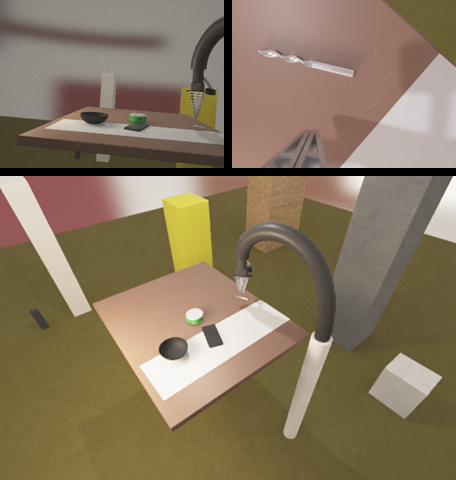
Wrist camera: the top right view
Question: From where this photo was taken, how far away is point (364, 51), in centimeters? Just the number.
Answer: 15.5

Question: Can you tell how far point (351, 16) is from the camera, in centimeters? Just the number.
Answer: 14.9

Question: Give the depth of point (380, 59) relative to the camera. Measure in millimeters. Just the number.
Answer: 156

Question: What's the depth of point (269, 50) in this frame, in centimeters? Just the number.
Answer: 15.2

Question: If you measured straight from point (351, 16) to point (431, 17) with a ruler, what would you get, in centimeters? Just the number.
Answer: 104.0

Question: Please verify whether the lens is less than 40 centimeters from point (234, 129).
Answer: yes

